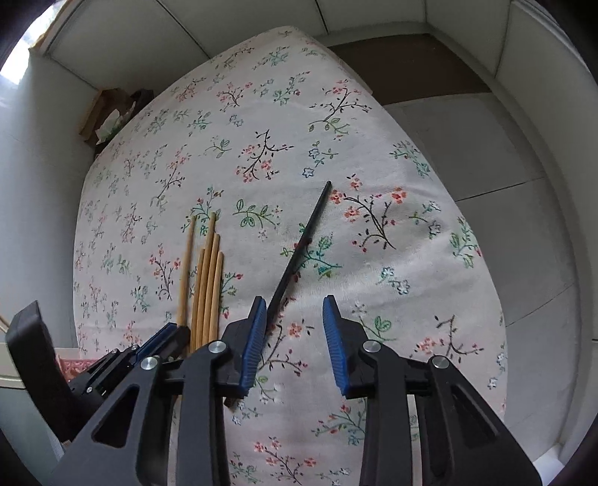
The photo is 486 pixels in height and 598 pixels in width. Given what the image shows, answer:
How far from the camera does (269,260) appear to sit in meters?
0.173

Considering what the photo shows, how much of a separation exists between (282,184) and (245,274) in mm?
78

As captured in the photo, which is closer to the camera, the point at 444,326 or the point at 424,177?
the point at 444,326

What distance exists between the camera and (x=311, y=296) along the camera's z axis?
0.158 meters

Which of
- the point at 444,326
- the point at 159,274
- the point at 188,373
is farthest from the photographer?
the point at 159,274

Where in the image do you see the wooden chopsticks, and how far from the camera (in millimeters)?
(209, 284), 184 millimeters

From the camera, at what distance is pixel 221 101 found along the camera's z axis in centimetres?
23.4

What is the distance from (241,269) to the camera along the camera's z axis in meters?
0.180

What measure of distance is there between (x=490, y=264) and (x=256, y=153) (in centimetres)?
49.8

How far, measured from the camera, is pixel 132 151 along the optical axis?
0.289m

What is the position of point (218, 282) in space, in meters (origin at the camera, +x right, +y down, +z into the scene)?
(-0.063, 0.029, 0.182)

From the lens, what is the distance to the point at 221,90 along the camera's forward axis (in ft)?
0.784

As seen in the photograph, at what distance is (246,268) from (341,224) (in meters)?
0.080

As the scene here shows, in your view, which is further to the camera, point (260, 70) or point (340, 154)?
point (260, 70)

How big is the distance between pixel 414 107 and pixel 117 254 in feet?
2.388

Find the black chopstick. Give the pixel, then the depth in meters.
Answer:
[310, 228], 0.166 meters

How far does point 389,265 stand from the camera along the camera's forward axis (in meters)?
0.143

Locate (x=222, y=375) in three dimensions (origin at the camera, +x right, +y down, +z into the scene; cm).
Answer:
(-2.4, 4.2, 6.4)

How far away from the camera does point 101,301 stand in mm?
251
